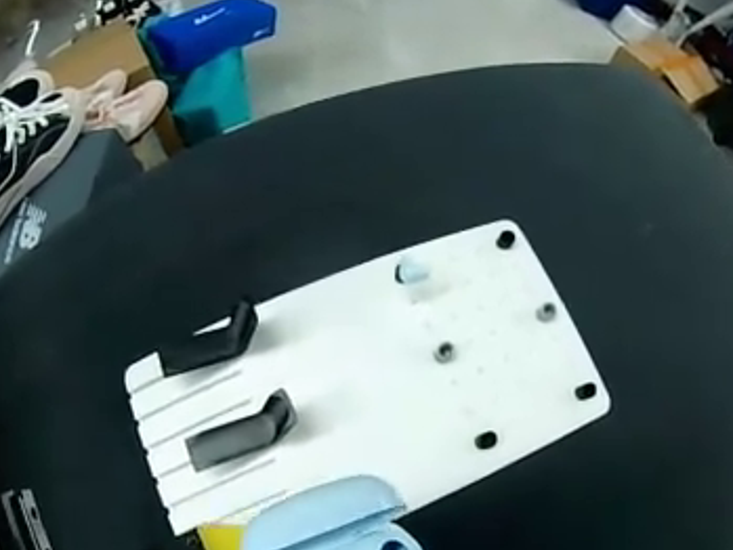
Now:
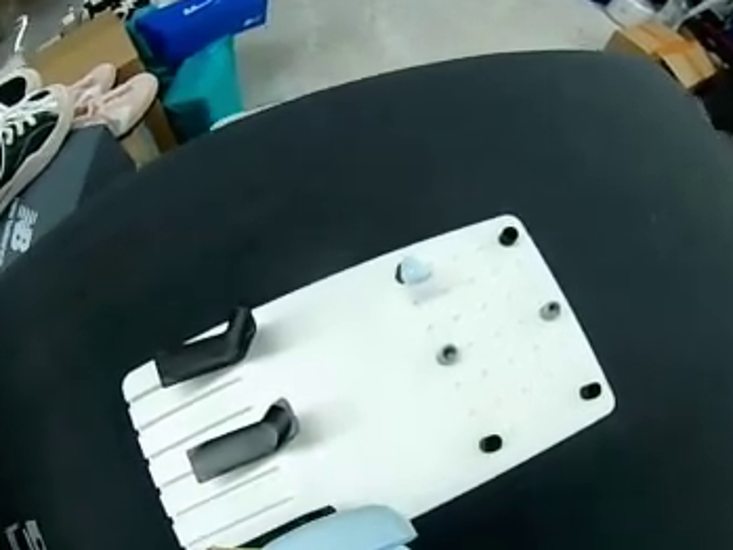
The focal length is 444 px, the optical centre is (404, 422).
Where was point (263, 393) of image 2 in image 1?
[262, 385]
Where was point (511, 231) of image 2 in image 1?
[508, 235]
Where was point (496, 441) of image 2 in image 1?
[491, 438]
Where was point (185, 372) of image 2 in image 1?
[187, 364]
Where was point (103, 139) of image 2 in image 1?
[113, 143]
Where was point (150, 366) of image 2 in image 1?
[152, 358]
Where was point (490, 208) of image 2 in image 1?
[489, 213]
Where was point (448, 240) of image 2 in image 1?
[447, 242]
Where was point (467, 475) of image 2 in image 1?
[462, 471]
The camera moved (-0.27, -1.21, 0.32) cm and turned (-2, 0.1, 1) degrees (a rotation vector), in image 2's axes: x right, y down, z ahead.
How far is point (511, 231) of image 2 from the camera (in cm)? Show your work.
Same point in image 1: (508, 235)
Lens distortion: too large to triangulate
Depth ≈ 28.0 cm
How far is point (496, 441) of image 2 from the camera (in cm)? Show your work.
Same point in image 1: (491, 438)
Lens distortion: small
Corrected for the turn = (491, 438) rotated by (2, -0.1, -1) degrees = (490, 421)
Disparity in y = 421 - 441 = -20 px
Pixels from centre = 421 - 422 = -1 px
Depth = (focal length × move down - pixels from centre × move ahead) / disparity = (444 × (-1.21) - (-1) × 0.32) / (-20) = (-537.24 - (-0.32)) / (-20) = -536.92 / (-20) = 26.8 cm
